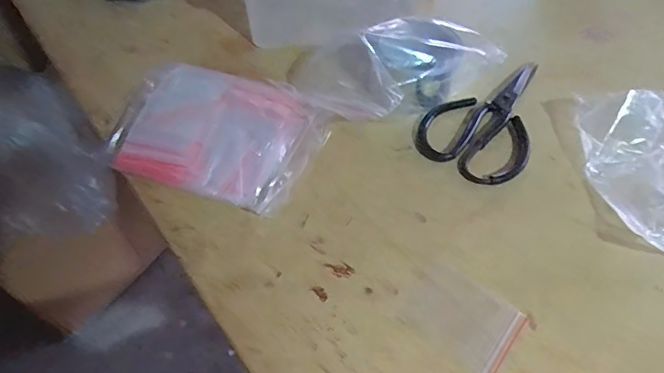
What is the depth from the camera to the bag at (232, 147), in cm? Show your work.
Edge pixels: (131, 96), (316, 153)
Actual span across the line of sight ≈ 18.4 cm
Apparent span = √((316 − 131)² + (153 − 96)²) = 194 px
Focal length ≈ 470 px
Depth = focal length × actual span ÷ apparent span = 470 × 18.4 ÷ 194 = 44.6 cm
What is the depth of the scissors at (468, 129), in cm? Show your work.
Edge pixels: (413, 133), (528, 133)
Actual span across the line of sight ≈ 11.9 cm
Apparent span = 528 − 413 = 115 px
Depth = focal length × actual span ÷ apparent span = 470 × 11.9 ÷ 115 = 48.6 cm
